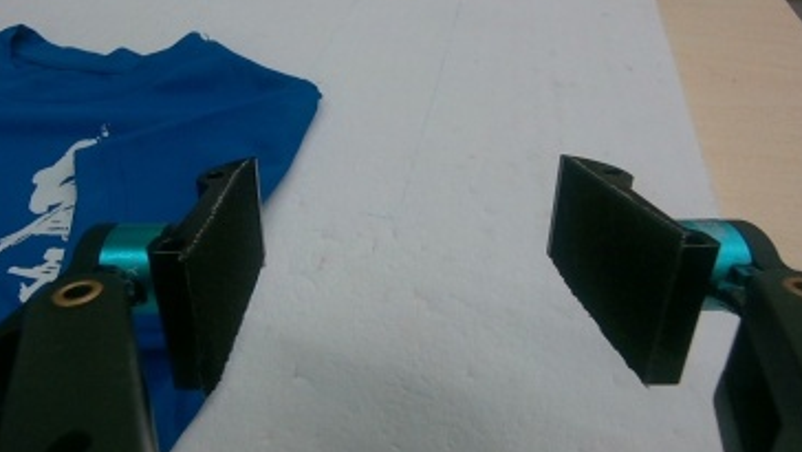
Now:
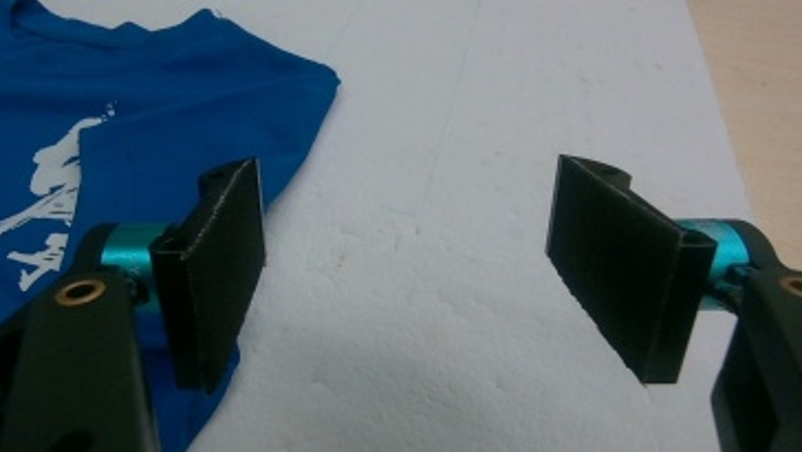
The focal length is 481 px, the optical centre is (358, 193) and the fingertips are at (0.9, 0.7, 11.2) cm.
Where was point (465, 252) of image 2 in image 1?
[440, 251]
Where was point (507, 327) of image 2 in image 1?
[479, 320]
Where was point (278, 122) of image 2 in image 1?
[262, 136]
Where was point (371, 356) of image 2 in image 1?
[349, 351]
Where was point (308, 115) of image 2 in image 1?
[290, 129]
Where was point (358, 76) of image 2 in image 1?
[340, 88]
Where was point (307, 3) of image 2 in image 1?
[291, 22]
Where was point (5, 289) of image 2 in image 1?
[4, 301]
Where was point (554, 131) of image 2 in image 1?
[527, 133]
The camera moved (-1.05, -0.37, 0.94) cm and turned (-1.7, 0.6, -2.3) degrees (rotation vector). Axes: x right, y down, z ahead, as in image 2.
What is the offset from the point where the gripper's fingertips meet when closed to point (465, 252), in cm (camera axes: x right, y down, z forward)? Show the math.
Same point in image 1: (440, 251)
Lens distortion: small
Without the rotation = (440, 251) rotated by (1.7, -0.6, 2.3) degrees = (432, 240)
Parallax in x = 432 − 465 = -33 px
Pixels from centre = 432 − 358 = 74 px
Depth = (focal length × move right − pixels from centre × move ahead) / parallax = (481 × (-1.05) − 74 × 0.94) / (-33) = (-505.05 − 69.56) / (-33) = -574.61 / (-33) = 17.4 cm
Right of the camera = (x − centre x) × depth / focal length = (465 − 358) × 17.4 / 481 = 3.9 cm
Down from the camera = (y − centre y) × depth / focal length = (252 − 193) × 17.4 / 481 = 2.1 cm
From the fingertips = (right, down, depth) − fingertips = (3.9, 2.1, 17.4) − (0.9, 0.7, 11.2) = (3.0, 1.4, 6.2) cm
If I closed now, would that point be between the fingertips? no
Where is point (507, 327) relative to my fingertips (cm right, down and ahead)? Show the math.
Same point in image 1: (479, 320)
Lens distortion: small
Without the rotation = (479, 320) rotated by (1.7, -0.6, 2.3) degrees = (468, 309)
Parallax in x = 468 − 507 = -39 px
Pixels from centre = 468 − 358 = 110 px
Depth = (focal length × move right − pixels from centre × move ahead) / parallax = (481 × (-1.05) − 110 × 0.94) / (-39) = (-505.05 − 103.4) / (-39) = -608.45 / (-39) = 15.6 cm
Right of the camera = (x − centre x) × depth / focal length = (507 − 358) × 15.6 / 481 = 4.8 cm
Down from the camera = (y − centre y) × depth / focal length = (327 − 193) × 15.6 / 481 = 4.3 cm
From the fingertips = (right, down, depth) − fingertips = (4.8, 4.3, 15.6) − (0.9, 0.7, 11.2) = (3.9, 3.6, 4.4) cm
If I closed now, would that point be between the fingertips? no
